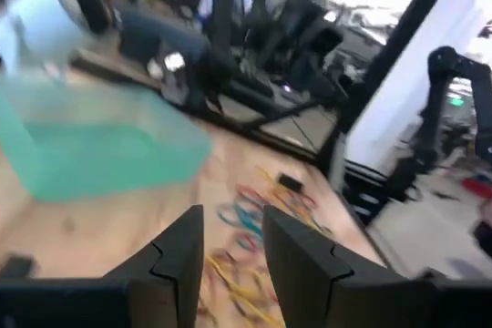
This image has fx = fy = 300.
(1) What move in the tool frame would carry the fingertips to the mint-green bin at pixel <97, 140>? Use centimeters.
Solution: The TCP reaches the mint-green bin at pixel <97, 140> after a tool-frame translation of 14.7 cm to the left, 3.8 cm down and 25.4 cm forward.
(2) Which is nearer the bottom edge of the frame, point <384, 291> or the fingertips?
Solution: Point <384, 291> is closer to the bottom edge than the fingertips.
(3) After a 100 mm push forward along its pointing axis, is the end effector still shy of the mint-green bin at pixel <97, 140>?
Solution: Yes.
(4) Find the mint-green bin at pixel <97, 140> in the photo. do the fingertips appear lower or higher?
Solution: In the photo, the fingertips appear lower than the mint-green bin at pixel <97, 140>.
